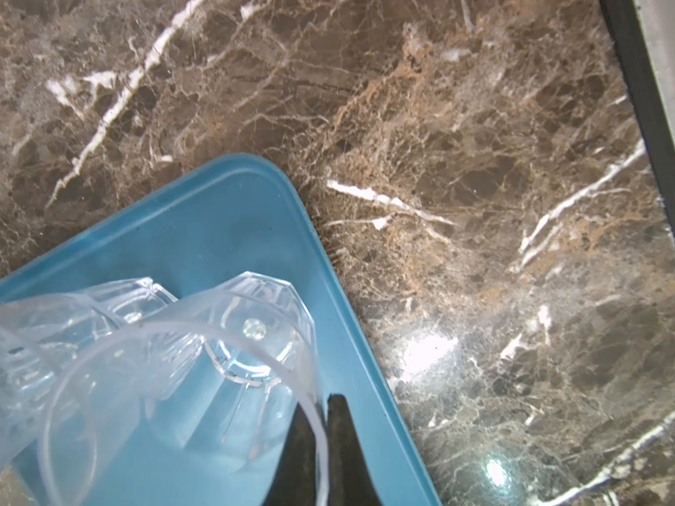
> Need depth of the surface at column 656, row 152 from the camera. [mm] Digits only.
185
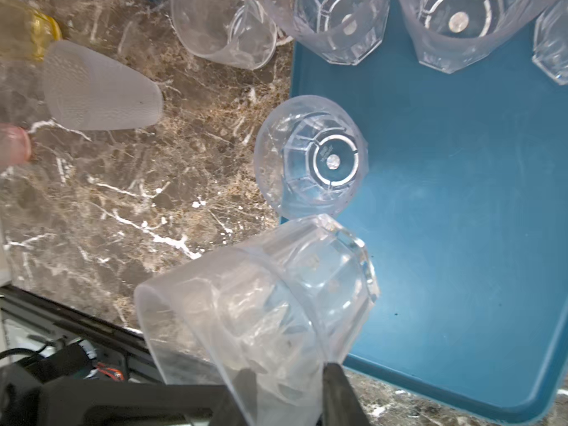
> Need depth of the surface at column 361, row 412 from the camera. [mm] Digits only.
71
